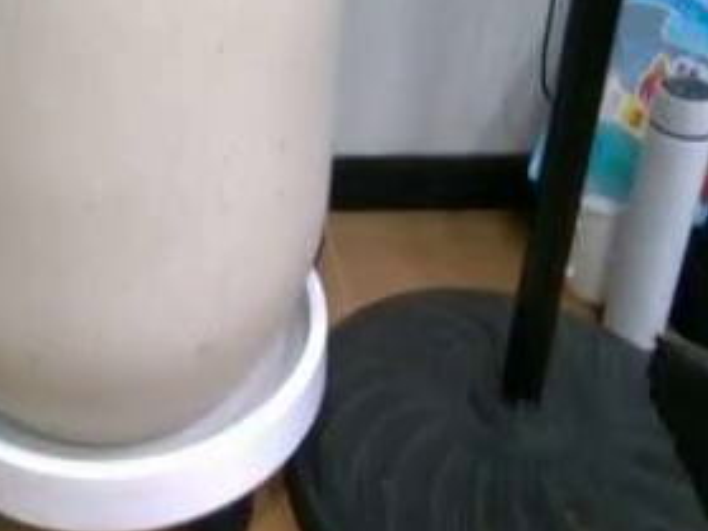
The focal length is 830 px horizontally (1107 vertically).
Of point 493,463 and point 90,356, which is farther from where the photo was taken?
point 493,463

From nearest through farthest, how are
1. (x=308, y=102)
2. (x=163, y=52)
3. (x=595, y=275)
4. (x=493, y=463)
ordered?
1. (x=163, y=52)
2. (x=308, y=102)
3. (x=493, y=463)
4. (x=595, y=275)

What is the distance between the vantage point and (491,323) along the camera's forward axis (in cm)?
86.1

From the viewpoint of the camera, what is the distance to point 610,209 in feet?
3.208

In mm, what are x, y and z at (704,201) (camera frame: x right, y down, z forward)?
(366, -48, 953)

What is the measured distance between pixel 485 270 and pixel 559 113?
401mm

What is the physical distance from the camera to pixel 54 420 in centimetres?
58.3

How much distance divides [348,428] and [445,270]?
13.90 inches

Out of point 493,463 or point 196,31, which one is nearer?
point 196,31

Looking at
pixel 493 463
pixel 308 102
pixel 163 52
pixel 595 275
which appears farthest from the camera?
pixel 595 275

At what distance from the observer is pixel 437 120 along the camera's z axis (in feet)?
3.705

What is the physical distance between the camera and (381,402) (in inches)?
29.65

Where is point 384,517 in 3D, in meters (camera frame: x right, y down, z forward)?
(0.023, 0.153, 0.670)

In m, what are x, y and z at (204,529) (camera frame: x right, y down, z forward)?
(-0.127, 0.168, 0.679)

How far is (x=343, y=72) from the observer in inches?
42.40

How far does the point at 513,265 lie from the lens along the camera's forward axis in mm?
1079

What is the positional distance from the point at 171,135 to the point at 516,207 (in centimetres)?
75.6

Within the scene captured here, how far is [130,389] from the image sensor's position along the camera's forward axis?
57.5 cm

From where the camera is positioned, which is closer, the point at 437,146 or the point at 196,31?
the point at 196,31

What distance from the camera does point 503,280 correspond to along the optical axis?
1048 millimetres

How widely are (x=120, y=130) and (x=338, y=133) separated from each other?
0.632 m

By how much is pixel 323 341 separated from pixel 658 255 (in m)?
0.388

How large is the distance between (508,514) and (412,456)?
8.6 centimetres
